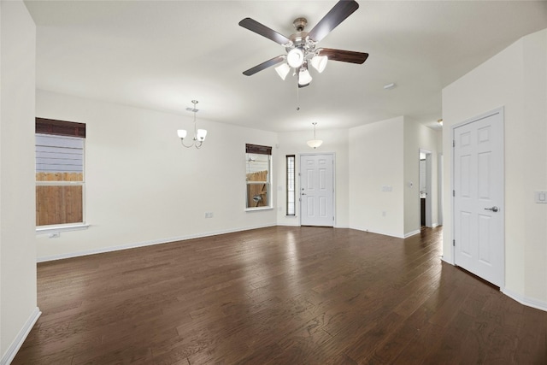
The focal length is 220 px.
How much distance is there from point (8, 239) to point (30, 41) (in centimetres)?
162

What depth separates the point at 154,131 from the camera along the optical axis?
437cm

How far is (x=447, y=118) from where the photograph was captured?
10.8 ft

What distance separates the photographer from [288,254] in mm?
3752

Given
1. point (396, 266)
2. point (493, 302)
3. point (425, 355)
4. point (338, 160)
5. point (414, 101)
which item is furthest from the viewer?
point (338, 160)

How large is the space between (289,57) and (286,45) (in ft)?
0.48

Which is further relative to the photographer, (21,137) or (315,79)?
(315,79)

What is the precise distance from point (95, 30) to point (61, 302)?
2706 mm

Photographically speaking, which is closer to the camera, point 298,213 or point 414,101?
point 414,101

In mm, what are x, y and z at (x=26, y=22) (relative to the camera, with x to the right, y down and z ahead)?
(-1989, -1289, 1788)

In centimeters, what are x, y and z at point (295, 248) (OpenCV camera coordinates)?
(40, 121, 409)

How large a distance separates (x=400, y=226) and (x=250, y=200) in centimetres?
362

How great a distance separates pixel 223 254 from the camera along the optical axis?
378cm

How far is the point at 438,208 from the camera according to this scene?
6.15m

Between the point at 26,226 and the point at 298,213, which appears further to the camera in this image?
the point at 298,213

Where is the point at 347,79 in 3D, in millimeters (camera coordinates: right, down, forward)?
(989, -1383, 2965)

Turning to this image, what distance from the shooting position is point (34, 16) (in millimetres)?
1851

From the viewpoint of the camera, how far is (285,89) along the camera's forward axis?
3.31 meters

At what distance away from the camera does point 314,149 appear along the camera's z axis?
19.8 ft

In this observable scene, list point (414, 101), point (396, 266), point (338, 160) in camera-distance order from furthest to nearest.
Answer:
point (338, 160) → point (414, 101) → point (396, 266)

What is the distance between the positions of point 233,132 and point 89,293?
4.01m

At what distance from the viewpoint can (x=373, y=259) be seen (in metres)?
3.46

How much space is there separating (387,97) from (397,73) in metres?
0.83
